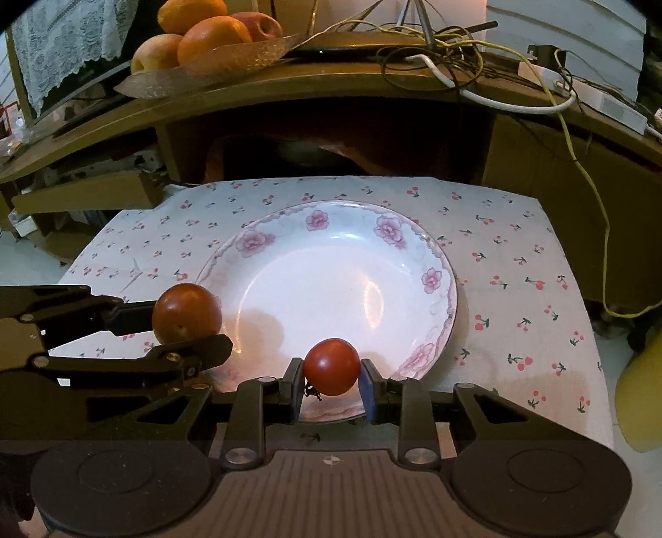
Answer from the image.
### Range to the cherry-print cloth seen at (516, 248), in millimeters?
244 millimeters

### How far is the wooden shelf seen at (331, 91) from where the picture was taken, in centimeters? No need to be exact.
26 centimeters

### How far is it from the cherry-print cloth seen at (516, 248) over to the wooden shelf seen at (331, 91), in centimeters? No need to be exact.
23 centimeters

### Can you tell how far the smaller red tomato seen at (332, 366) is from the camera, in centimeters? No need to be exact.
13 centimeters

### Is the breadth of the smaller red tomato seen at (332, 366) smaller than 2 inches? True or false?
true

